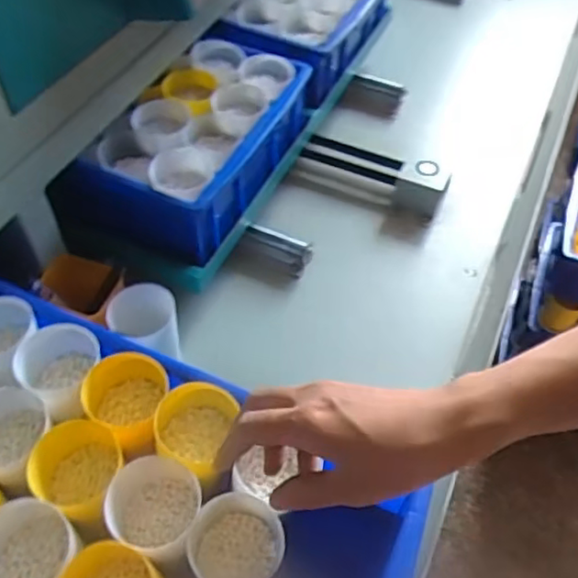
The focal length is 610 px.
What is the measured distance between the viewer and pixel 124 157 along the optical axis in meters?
0.653

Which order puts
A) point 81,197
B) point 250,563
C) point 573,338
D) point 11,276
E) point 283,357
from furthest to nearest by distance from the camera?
point 283,357, point 81,197, point 11,276, point 250,563, point 573,338

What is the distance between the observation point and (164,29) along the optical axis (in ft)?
1.908

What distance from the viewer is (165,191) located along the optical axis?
592mm

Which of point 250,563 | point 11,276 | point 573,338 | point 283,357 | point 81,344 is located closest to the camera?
point 573,338

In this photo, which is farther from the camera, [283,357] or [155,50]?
[283,357]

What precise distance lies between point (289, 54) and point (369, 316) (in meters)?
0.346

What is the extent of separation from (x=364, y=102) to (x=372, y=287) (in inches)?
12.10

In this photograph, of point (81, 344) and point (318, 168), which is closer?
point (81, 344)

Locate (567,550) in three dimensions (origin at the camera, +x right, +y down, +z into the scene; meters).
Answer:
(0.489, 0.460, 1.074)

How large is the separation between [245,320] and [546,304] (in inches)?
21.98

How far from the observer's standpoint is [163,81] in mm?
676

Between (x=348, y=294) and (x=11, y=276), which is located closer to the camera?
(x=11, y=276)

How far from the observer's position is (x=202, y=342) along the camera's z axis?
27.52 inches

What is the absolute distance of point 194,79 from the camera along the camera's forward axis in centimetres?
69.7

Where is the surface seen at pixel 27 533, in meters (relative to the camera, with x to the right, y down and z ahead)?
(-0.185, 0.173, 0.433)

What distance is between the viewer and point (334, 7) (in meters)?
0.793

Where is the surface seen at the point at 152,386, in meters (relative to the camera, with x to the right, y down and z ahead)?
(-0.111, 0.079, 0.497)

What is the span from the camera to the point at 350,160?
81.5 cm

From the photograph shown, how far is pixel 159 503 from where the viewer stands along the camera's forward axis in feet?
1.493

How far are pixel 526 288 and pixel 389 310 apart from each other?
59.5cm

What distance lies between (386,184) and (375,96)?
0.560 ft

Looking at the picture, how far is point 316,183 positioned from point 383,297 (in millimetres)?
193
